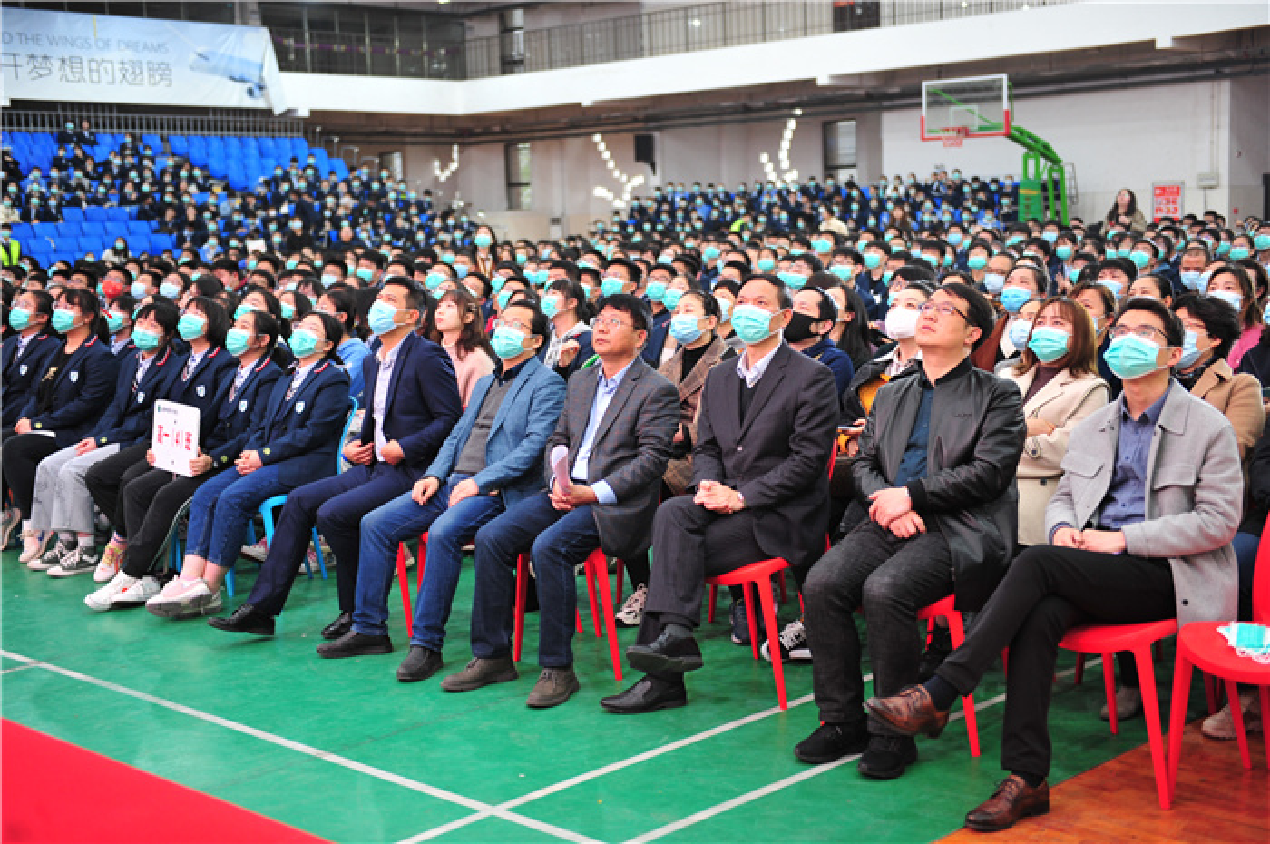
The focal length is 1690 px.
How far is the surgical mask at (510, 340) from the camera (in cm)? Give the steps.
Edges: (490, 341), (523, 341)
Physical size: about 11.9 cm
Size in pixels = 523 - 490 = 33 px
Depth = focal length * physical size / size in pixels = 1690 * 11.9 / 33 = 609.4 cm
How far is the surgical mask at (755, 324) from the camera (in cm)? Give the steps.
Edges: (731, 314), (773, 314)
Physical size: about 13.3 cm
Size in pixels = 773 - 731 = 42 px
Depth = focal length * physical size / size in pixels = 1690 * 13.3 / 42 = 535.2 cm
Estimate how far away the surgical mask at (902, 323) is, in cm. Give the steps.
Edges: (885, 322), (916, 322)
Physical size: about 11.5 cm
Size in pixels = 916 - 885 = 31 px
Depth = focal length * physical size / size in pixels = 1690 * 11.5 / 31 = 626.9 cm
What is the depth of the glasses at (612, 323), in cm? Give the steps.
Edges: (592, 323), (632, 326)
Physical size: about 14.1 cm
Size in pixels = sqrt((632 - 592)^2 + (326 - 323)^2) = 40 px
Depth = focal length * physical size / size in pixels = 1690 * 14.1 / 40 = 595.7 cm
